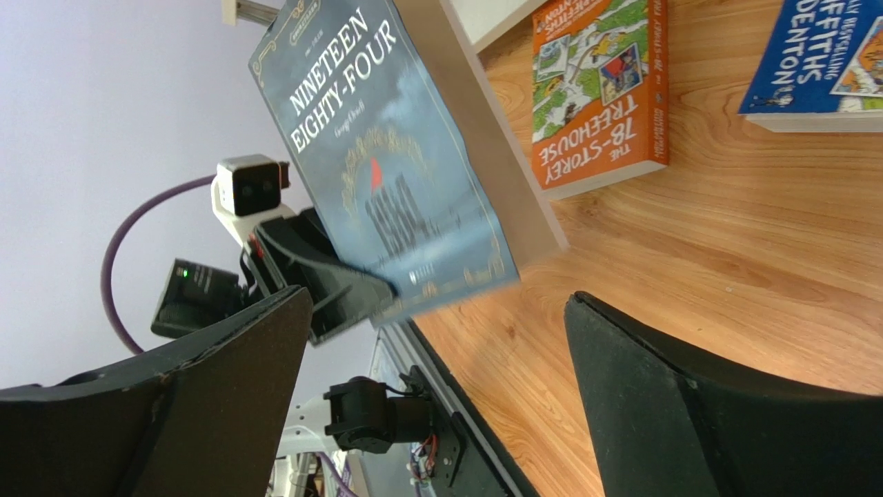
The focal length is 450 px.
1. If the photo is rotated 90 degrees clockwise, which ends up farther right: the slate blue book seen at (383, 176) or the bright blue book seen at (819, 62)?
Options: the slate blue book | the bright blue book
the bright blue book
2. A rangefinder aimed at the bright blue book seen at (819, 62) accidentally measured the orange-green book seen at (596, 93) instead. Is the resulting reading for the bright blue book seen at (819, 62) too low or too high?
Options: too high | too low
too high
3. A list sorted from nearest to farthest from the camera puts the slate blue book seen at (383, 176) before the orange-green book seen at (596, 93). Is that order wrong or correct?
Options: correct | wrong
correct
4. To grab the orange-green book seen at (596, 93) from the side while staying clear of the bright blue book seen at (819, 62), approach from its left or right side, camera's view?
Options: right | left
left
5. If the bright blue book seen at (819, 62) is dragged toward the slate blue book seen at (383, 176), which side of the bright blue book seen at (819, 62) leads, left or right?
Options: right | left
left
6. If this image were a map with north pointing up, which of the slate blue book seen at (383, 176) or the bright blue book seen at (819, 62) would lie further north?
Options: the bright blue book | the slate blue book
the bright blue book
